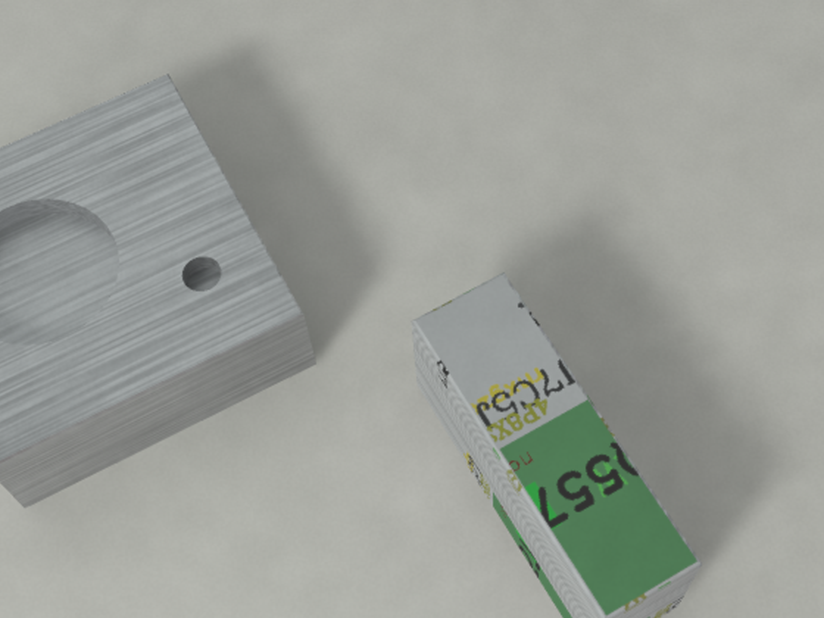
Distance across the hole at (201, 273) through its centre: 0.009 m
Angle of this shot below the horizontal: 64 degrees
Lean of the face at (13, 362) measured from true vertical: 90 degrees
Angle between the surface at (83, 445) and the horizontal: 90 degrees
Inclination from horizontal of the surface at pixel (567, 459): 0 degrees
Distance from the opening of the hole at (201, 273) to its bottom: 0.007 m
